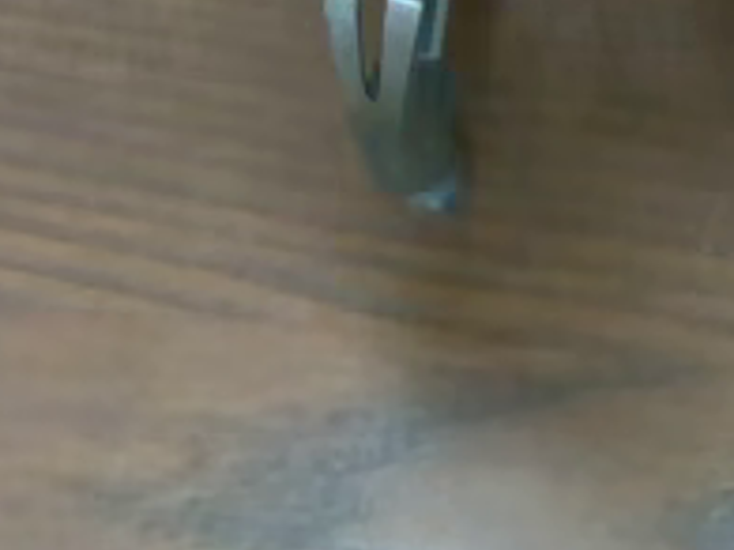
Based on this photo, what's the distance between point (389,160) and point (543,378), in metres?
0.057
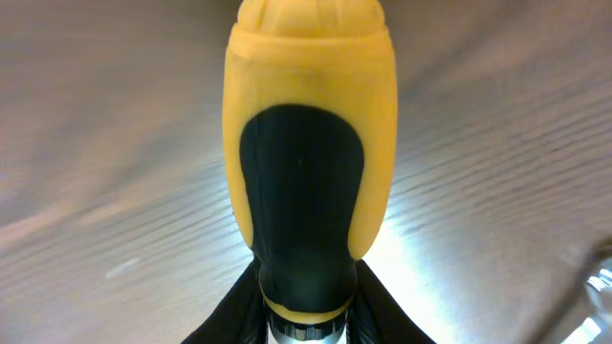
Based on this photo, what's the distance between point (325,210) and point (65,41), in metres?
0.119
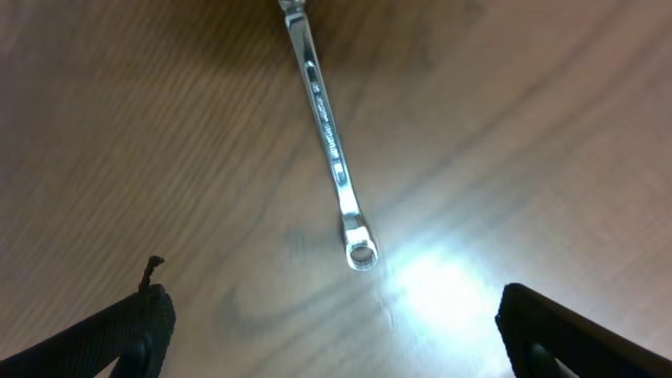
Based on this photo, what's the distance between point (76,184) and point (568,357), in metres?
0.245
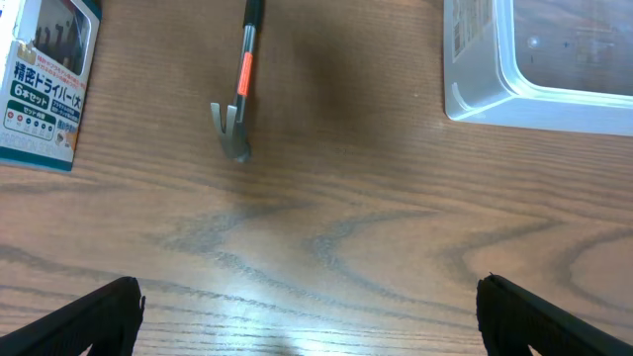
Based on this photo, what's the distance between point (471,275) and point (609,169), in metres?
0.163
